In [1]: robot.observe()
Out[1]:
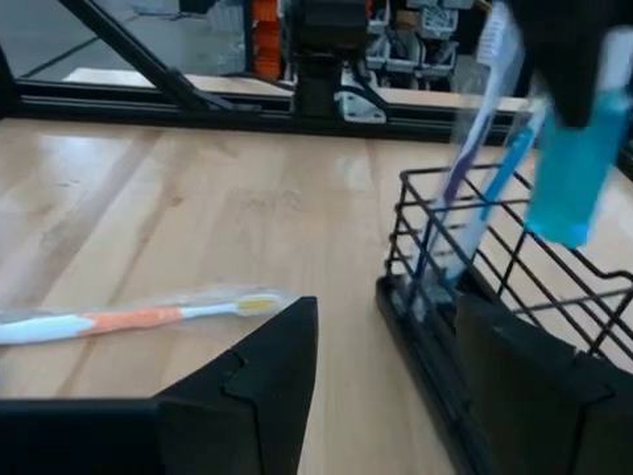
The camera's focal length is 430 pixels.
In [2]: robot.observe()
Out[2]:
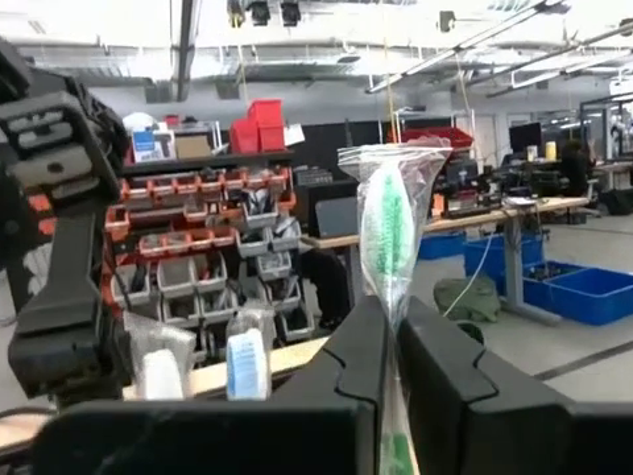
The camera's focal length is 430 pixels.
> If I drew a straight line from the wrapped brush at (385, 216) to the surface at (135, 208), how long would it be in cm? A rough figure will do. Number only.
205
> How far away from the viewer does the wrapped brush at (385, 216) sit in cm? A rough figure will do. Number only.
10
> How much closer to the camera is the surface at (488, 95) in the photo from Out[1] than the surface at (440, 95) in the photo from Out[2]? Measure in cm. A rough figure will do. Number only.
471
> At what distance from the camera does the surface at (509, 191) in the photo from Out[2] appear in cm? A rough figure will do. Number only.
285
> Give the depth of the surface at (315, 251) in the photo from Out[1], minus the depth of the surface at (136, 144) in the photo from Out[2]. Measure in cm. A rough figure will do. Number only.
-162
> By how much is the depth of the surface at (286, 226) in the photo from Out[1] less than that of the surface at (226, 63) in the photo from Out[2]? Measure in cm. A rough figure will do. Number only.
425
